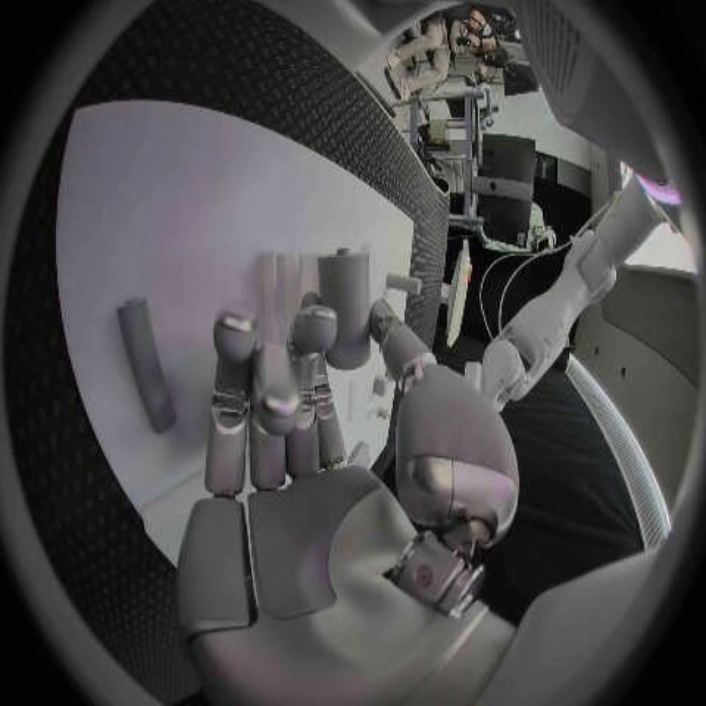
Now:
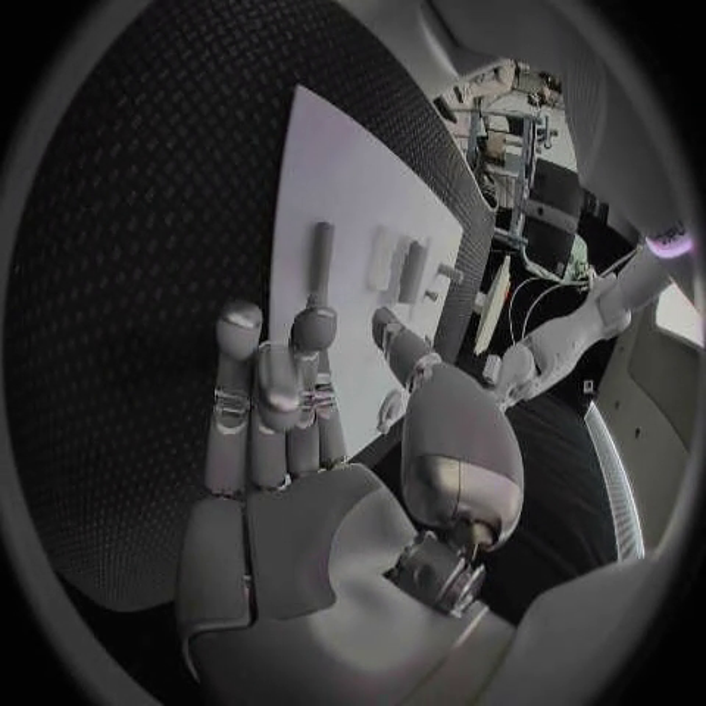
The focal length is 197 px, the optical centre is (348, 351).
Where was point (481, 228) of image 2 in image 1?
[435, 216]
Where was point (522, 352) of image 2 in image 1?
[506, 350]
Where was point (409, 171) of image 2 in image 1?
[310, 153]
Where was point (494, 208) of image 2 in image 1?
[447, 191]
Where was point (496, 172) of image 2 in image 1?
[442, 158]
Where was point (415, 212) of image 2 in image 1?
[332, 213]
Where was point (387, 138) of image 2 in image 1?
[257, 112]
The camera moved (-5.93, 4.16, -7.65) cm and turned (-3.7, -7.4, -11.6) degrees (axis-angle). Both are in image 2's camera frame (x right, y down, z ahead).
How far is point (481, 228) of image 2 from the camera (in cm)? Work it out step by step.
In image 1: (435, 216)
Lens distortion: too large to triangulate
Depth: about 43.8 cm
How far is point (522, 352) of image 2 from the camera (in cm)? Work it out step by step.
In image 1: (506, 350)
Lens distortion: too large to triangulate
Depth: about 34.0 cm
